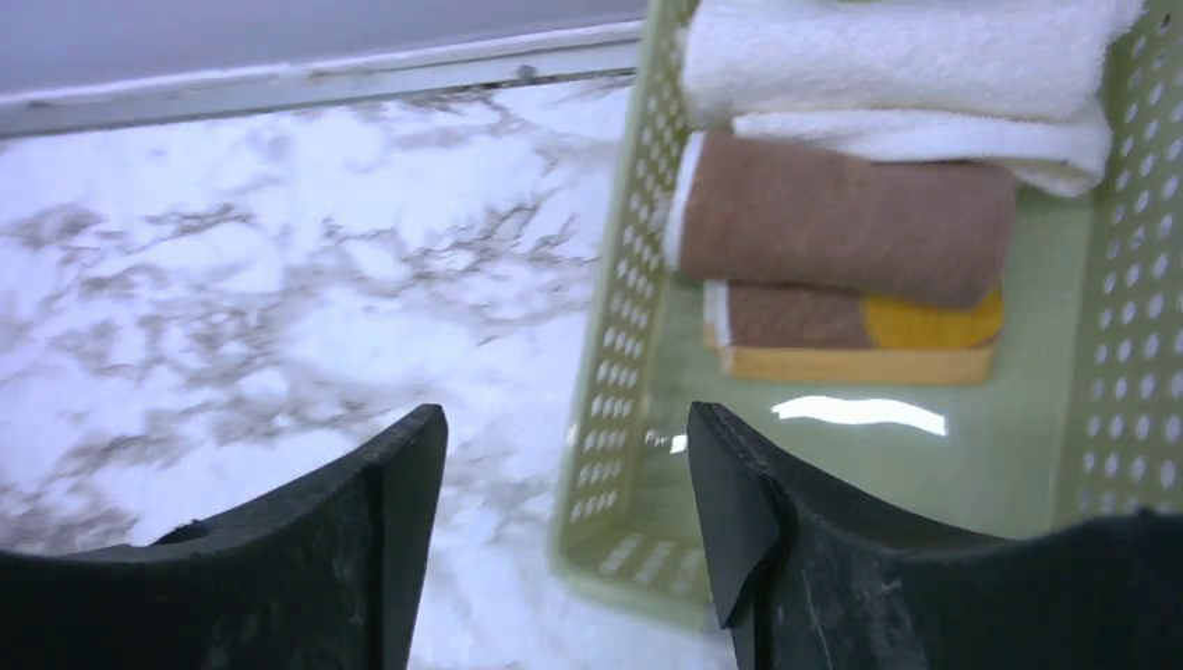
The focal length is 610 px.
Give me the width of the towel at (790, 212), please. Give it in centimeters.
around 5.3 centimeters
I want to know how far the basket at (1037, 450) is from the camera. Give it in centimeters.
around 26.2 centimeters
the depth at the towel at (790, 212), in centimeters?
around 24.5 centimeters
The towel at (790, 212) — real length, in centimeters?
around 12.9 centimeters
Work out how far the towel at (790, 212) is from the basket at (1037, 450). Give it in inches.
around 6.0 inches
